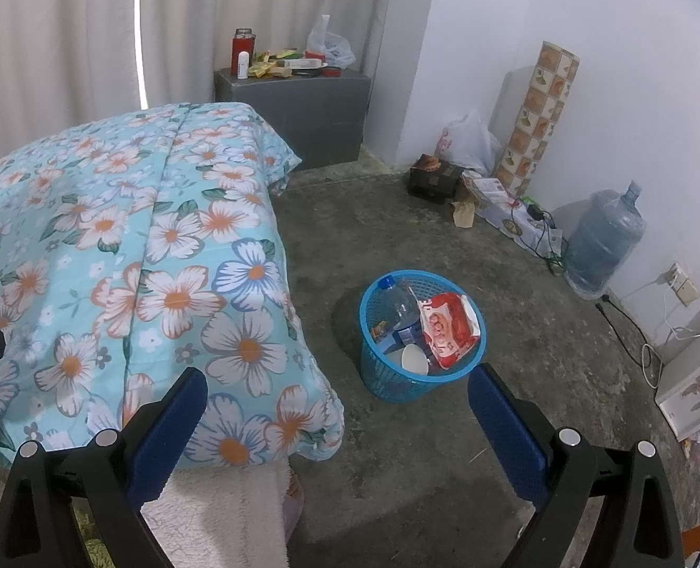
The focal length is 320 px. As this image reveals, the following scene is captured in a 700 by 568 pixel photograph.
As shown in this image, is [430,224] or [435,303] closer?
[435,303]

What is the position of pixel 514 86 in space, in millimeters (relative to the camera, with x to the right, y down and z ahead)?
(817, -956, 1213)

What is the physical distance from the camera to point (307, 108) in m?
1.061

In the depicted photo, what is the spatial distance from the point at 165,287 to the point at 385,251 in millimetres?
851

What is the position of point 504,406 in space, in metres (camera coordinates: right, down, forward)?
(0.046, 0.036, 0.082)

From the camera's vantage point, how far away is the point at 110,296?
0.677ft

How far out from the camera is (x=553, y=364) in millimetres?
823

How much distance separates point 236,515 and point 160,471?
0.520 ft

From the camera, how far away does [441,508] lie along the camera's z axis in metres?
0.548

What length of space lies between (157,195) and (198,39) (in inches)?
39.78

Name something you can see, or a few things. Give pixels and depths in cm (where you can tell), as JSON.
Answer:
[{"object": "blue basket", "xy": [391, 381]}, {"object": "red wrapper", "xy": [449, 328], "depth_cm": 64.4}, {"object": "bottle", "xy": [402, 304], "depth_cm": 63.4}]

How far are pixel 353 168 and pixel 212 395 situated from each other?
4.327 feet

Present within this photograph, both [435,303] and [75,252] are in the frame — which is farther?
[435,303]

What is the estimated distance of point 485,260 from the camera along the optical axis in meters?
1.081

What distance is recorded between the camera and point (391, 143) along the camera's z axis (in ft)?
4.322

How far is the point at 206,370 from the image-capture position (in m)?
0.193

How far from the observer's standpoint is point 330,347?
30.50 inches
